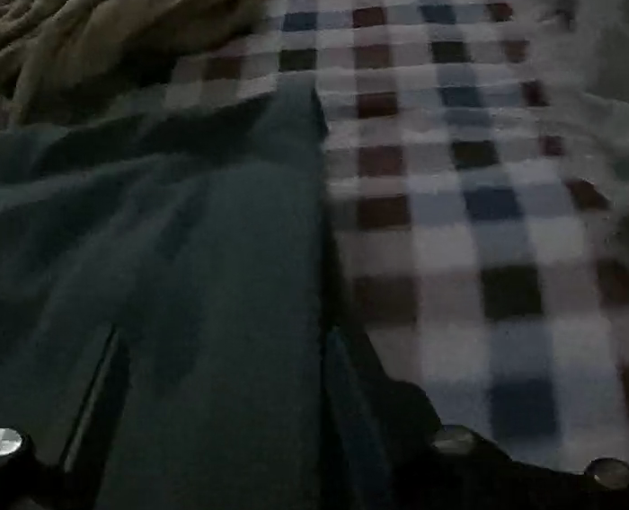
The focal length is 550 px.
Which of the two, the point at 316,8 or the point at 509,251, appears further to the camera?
the point at 316,8

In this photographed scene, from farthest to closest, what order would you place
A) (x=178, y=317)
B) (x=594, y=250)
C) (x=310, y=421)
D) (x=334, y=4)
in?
1. (x=334, y=4)
2. (x=594, y=250)
3. (x=178, y=317)
4. (x=310, y=421)

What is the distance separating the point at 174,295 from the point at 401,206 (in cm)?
11.2

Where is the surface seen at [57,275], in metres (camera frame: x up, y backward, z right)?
(-0.009, -0.196, -0.097)

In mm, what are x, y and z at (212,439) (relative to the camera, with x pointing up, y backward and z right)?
(-55, -154, -28)

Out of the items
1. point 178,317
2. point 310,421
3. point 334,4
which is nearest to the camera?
point 310,421

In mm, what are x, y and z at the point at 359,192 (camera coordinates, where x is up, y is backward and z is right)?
(29, -263, 22)

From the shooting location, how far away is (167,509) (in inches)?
5.56

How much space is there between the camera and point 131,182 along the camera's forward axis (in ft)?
0.73

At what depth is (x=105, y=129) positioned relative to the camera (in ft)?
0.79

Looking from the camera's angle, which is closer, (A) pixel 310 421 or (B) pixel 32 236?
(A) pixel 310 421

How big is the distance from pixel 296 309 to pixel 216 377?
0.112 ft

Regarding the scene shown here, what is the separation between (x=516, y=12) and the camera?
0.35 m

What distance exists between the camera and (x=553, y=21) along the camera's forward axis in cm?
33.4

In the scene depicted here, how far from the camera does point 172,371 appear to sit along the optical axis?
17.1cm

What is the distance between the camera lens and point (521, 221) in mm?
226

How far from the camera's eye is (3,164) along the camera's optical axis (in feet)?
0.76

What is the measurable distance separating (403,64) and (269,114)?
12.6 centimetres

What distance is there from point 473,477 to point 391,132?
24.0cm

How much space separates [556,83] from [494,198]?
0.11 metres

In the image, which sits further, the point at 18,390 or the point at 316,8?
the point at 316,8

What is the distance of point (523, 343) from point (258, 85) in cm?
22.9

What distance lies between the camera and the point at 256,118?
0.24m
